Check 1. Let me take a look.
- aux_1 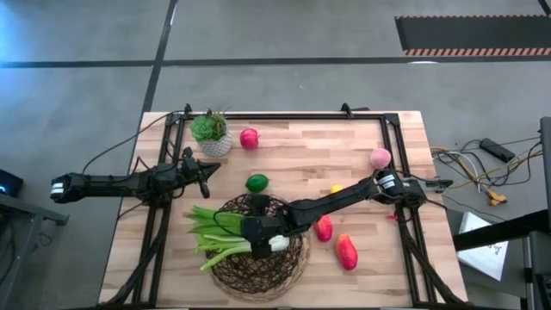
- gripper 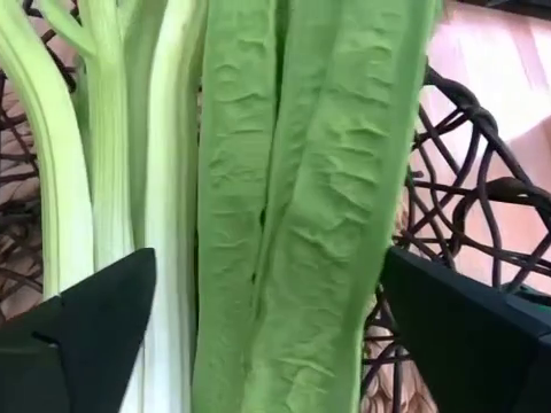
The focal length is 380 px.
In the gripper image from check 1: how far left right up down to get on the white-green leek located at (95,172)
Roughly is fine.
To center the white-green leek located at (95,172) on the tool axis, the gripper moves 60 millimetres to the left and 23 millimetres up.
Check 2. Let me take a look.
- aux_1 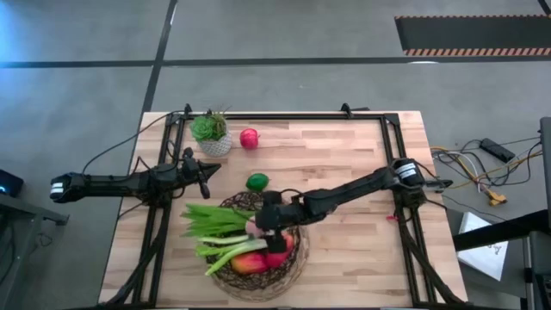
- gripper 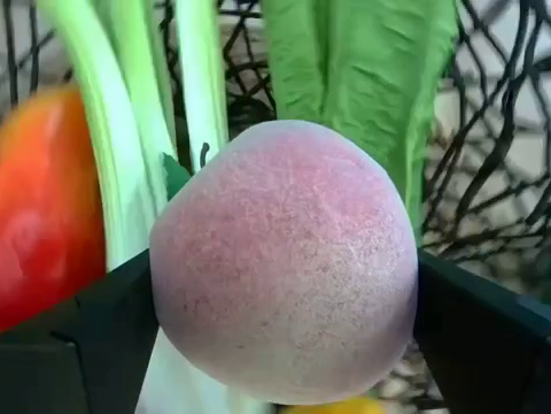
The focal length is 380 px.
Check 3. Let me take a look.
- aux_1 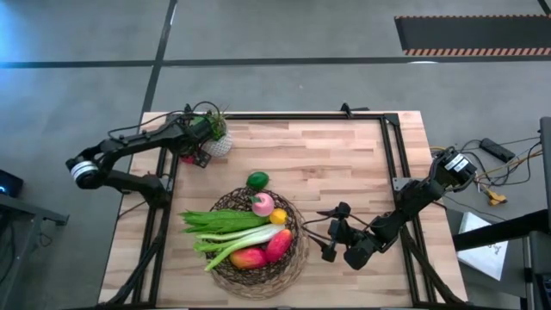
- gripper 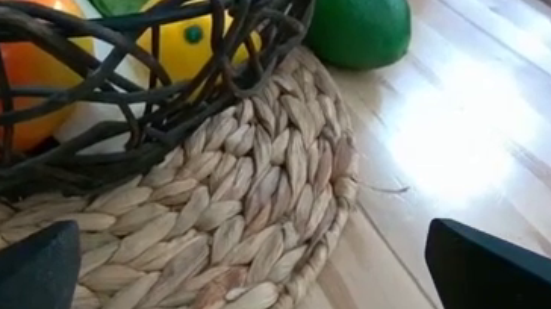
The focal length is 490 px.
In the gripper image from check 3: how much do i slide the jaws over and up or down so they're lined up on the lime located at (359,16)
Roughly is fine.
Before approaching the lime located at (359,16), the arm must first move 73 millimetres to the right and 37 millimetres up.
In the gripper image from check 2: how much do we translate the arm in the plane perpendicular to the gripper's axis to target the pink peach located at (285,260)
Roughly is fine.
Aligning the claw with the pink peach located at (285,260) in the tool frame takes 5 millimetres to the left and 18 millimetres up.
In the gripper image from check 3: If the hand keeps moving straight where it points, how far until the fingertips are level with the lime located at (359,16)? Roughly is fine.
Moving straight along its axis, the tool tip reaches the level of the lime located at (359,16) after 219 millimetres.
